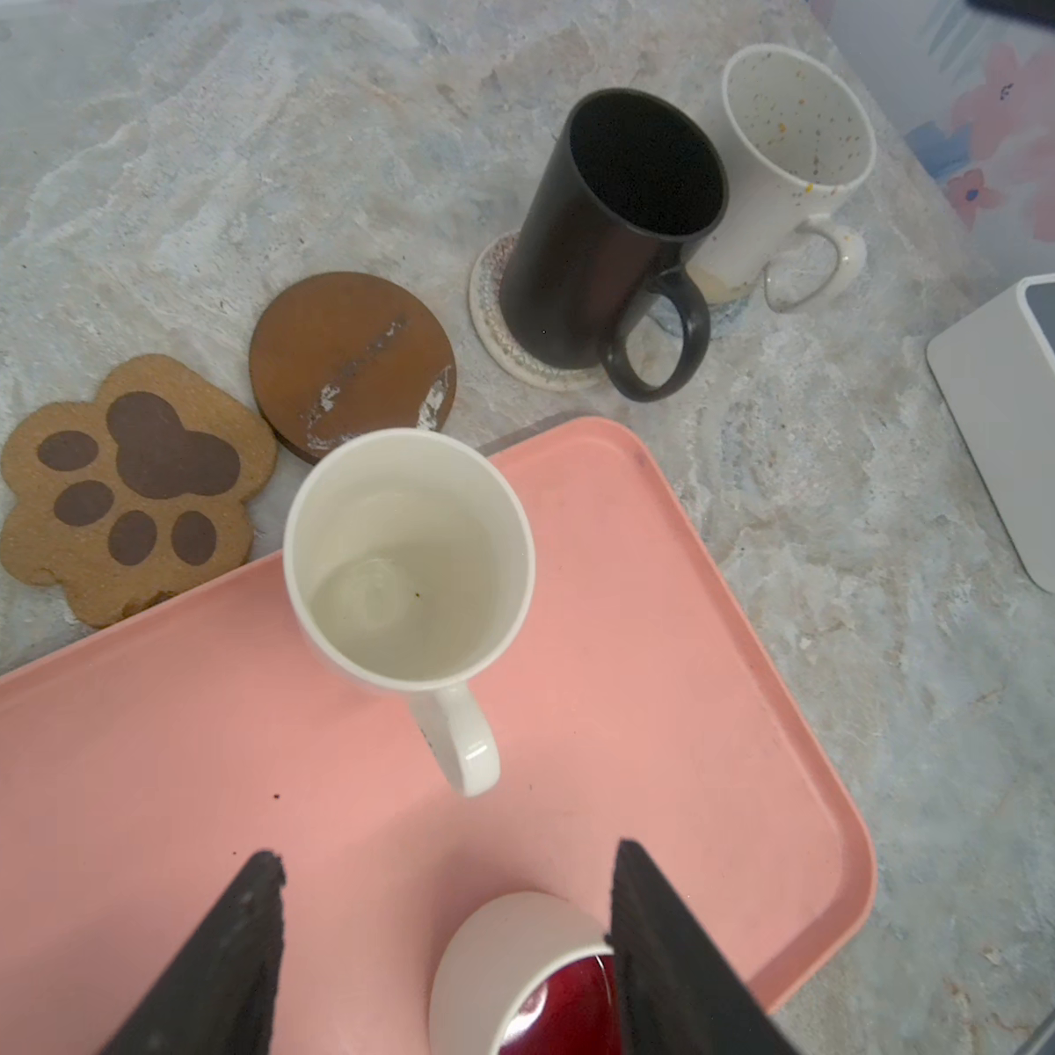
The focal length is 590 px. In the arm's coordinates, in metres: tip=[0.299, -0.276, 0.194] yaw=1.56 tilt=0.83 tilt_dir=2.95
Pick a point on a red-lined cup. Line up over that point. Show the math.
Red-lined cup: at (520, 968)
Spot straight below the gripper: (362, 804)
Error right in the picture ≈ 0.046 m
Error up in the picture ≈ -0.041 m
Picture right, in the arm's axes = (cos(yaw), sin(yaw)) = (cos(1.56), sin(1.56)) = (0.011, 1.000)
Picture up, in the arm's axes = (-sin(yaw), cos(yaw)) = (-1.000, 0.011)
Move = error right × picture right + error up × picture up = 0.046 × (0.011, 1.000) + (-0.041) × (-1.000, 0.011) = (0.042, 0.046) m
Target = tip + move = (0.299, -0.276) + (0.042, 0.046) = (0.341, -0.230) m
Distance to move = √(0.042² + 0.046²) = 0.062 m
Lined up to begin with (within 0.02 m)? 0.062 ≥ 0.02, so no
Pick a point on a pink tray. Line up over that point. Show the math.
Pink tray: at (156, 776)
Spot straight below the gripper: (362, 804)
Error right in the picture ≈ -0.084 m
Error up in the picture ≈ 0.011 m
Picture right, in the arm's axes = (cos(yaw), sin(yaw)) = (cos(1.56), sin(1.56)) = (0.011, 1.000)
Picture up, in the arm's axes = (-sin(yaw), cos(yaw)) = (-1.000, 0.011)
Move = error right × picture right + error up × picture up = -0.084 × (0.011, 1.000) + 0.011 × (-1.000, 0.011) = (-0.012, -0.084) m
Target = tip + move = (0.299, -0.276) + (-0.012, -0.084) = (0.287, -0.360) m
Distance to move = √((-0.012)² + (-0.084)²) = 0.085 m
Lined up to begin with (within 0.02 m)? 0.085 ≥ 0.02, so no
